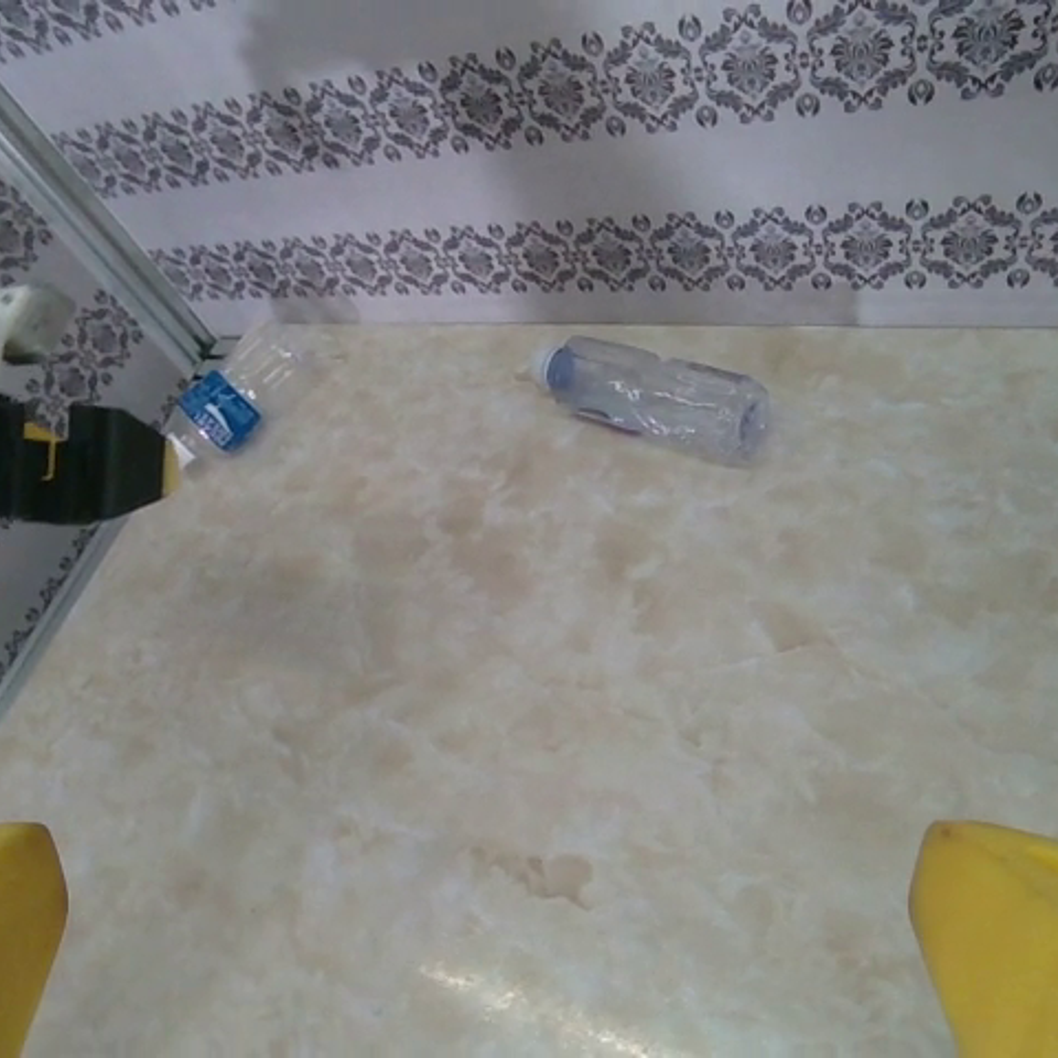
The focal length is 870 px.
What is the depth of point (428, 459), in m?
0.710
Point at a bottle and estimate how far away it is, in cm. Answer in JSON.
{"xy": [699, 408], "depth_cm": 58.8}
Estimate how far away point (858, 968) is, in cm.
41.5
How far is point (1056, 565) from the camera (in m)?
0.482
